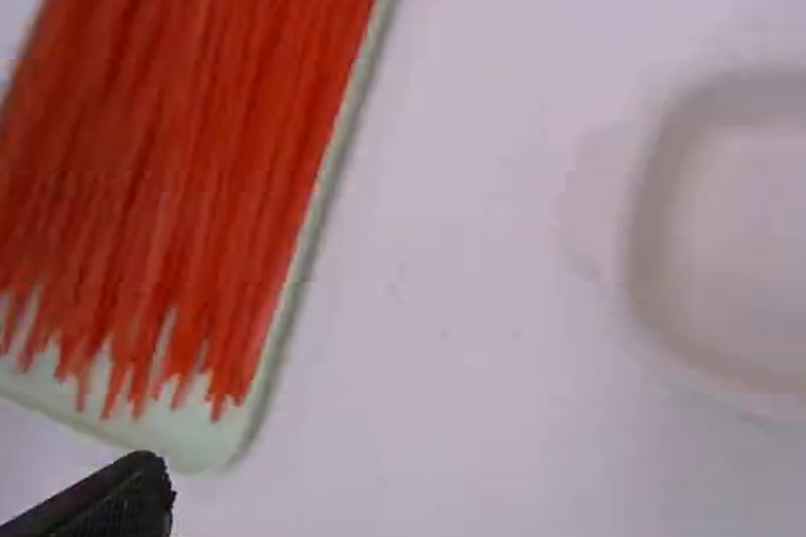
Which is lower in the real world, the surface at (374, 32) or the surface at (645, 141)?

the surface at (374, 32)

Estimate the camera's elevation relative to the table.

about 31.1 centimetres

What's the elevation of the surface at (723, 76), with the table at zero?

about 3.5 centimetres

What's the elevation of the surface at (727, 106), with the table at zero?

about 1.6 centimetres

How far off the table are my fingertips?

about 21.4 centimetres

